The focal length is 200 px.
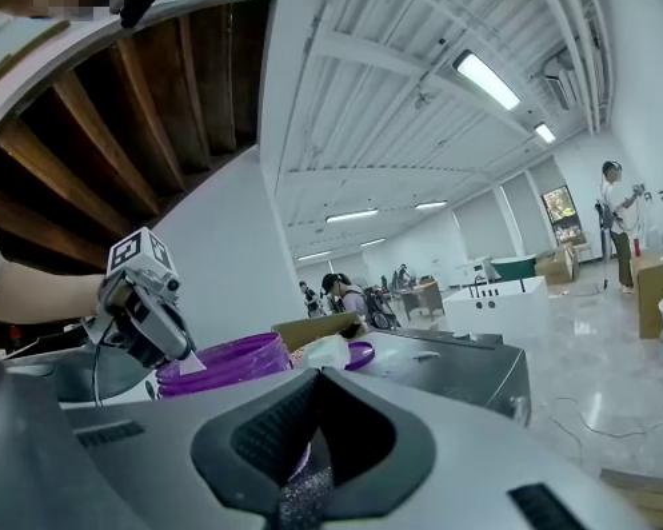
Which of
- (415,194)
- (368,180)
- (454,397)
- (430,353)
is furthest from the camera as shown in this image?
(415,194)

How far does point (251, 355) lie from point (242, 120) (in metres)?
1.941

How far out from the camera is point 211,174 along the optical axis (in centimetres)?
145.0

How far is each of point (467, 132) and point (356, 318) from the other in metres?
3.242

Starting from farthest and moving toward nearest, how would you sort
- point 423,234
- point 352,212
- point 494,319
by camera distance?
point 423,234 → point 352,212 → point 494,319

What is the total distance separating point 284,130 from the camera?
4.880 feet

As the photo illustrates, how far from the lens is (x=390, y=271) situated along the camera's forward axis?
5083 millimetres

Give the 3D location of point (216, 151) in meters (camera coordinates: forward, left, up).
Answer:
(1.456, 0.975, 0.981)

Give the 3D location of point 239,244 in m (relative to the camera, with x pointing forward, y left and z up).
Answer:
(1.571, 0.761, 0.169)

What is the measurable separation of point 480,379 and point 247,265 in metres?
1.636

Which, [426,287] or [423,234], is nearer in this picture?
[426,287]

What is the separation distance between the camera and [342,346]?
0.489 meters

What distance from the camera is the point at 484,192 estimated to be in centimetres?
406.9

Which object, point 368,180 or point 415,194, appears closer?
point 368,180

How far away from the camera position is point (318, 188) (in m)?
3.059

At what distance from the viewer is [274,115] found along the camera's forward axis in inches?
50.96

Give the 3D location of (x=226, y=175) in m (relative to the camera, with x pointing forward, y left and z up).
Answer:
(1.572, 0.924, 0.796)

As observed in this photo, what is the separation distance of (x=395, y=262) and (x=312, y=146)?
11.853ft

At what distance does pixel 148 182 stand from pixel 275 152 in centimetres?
110.3

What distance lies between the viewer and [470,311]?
2591 millimetres

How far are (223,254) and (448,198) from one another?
16.061 ft

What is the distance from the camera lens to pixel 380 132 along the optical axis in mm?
2189
